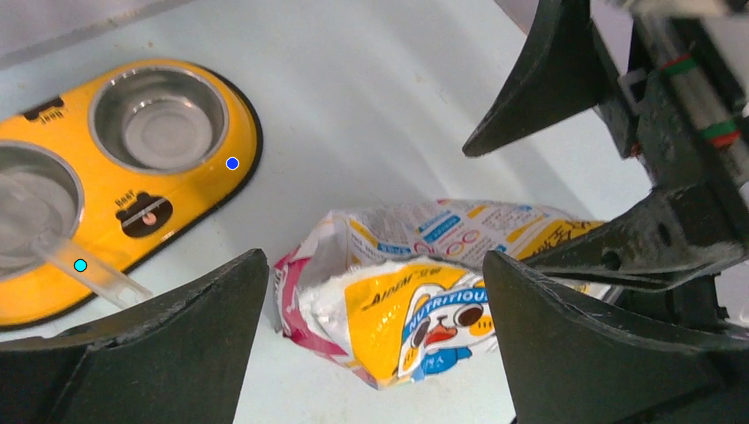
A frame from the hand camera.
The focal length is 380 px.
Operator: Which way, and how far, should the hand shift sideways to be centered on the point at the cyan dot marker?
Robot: 26.7 cm to the left.
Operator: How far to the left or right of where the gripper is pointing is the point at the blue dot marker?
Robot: I'd say 16.7 cm to the left.
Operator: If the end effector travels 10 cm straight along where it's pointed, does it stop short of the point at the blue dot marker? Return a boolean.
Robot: True
